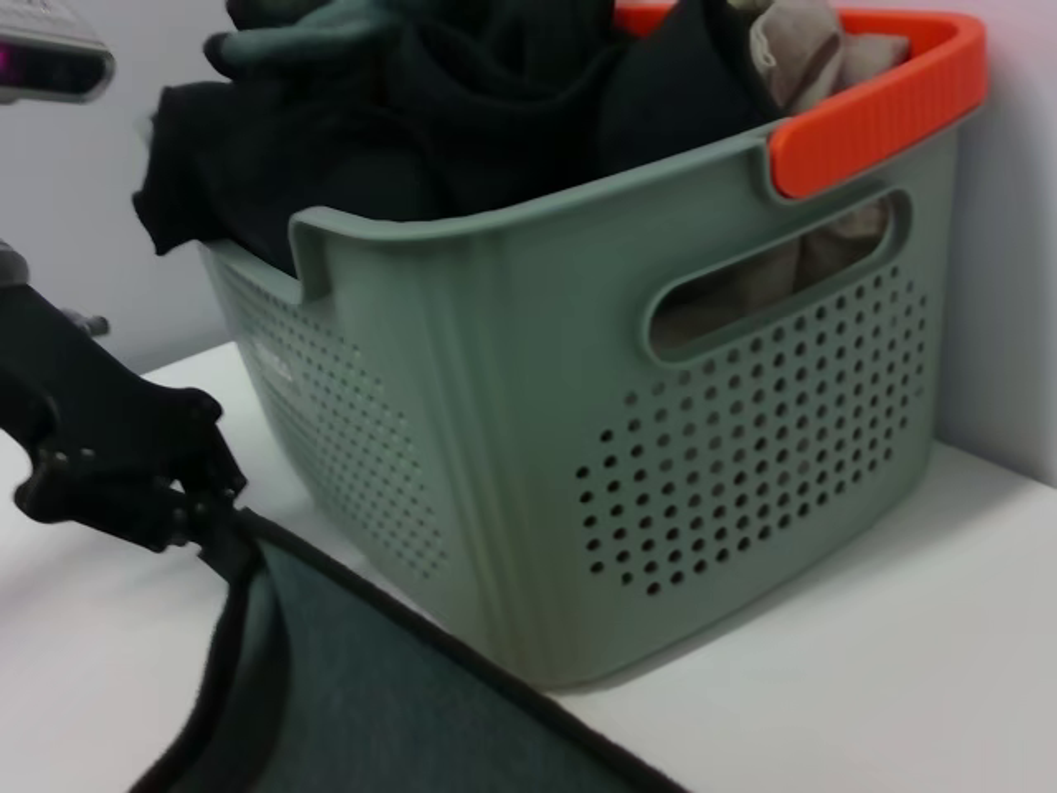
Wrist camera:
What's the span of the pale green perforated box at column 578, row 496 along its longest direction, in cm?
29.6 cm
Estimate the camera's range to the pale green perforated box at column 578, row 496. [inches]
13.1 in
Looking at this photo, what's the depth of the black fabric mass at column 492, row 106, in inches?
14.0 in
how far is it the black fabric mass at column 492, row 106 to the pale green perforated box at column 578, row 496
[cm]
14.1 cm
